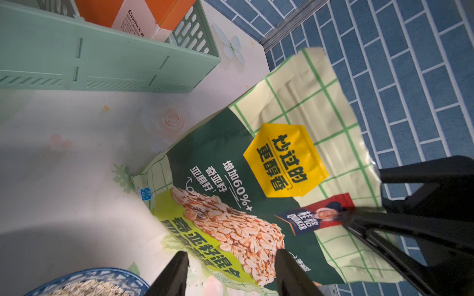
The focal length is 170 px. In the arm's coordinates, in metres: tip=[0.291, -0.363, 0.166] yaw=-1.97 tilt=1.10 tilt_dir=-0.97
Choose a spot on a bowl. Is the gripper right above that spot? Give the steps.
Bowl: pixel (120, 278)
Going straight down, the gripper lands at: (136, 240)
Gap right in the image ≈ -0.024 m
Gap up in the image ≈ -0.024 m
Image right, in the arm's axes = (cos(yaw), sin(yaw)) = (cos(-1.97), sin(-1.97)) = (-0.389, -0.921)
Image up, in the arm's axes = (-sin(yaw), cos(yaw)) = (0.921, -0.389)
Move = gap right * image right + gap up * image up = -0.024 * (-0.389, -0.921) + (-0.024) * (0.921, -0.389) = (-0.013, 0.031) m
New position = tip + move = (0.291, -0.363) + (-0.013, 0.031) = (0.278, -0.332) m
Distance to move = sqrt((-0.013)^2 + 0.031^2) = 0.034 m
Lined up (within 0.02 m)? 0.034 >= 0.02, so no
